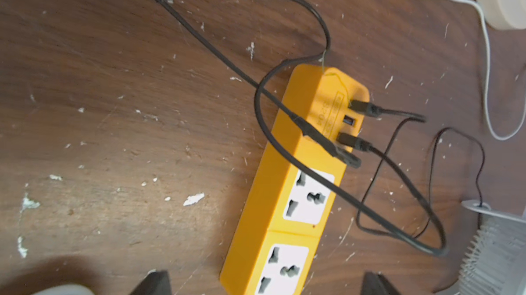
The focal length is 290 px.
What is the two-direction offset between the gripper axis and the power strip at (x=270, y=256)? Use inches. In the gripper frame, pointing the fingers straight at the power strip at (x=270, y=256) calls for a shift of 0.2 inches right and 3.0 inches down.
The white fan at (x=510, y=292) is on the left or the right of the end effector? The side of the gripper that the white fan at (x=510, y=292) is on is the right.
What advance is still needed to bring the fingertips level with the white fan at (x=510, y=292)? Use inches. The approach-axis offset between the TCP and the white fan at (x=510, y=292) is 5.1 inches.
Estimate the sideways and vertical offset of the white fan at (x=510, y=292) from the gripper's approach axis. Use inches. The in-plane displacement from the gripper axis to the white fan at (x=510, y=292) amounts to 10.1 inches right and 8.3 inches down.
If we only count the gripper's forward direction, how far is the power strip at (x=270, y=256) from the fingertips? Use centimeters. Along the tool axis, the power strip at (x=270, y=256) sits beyond the tool tip by 6.5 centimeters.
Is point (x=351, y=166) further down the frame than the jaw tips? No.
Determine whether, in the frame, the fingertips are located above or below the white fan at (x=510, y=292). In the frame, the fingertips are above the white fan at (x=510, y=292).
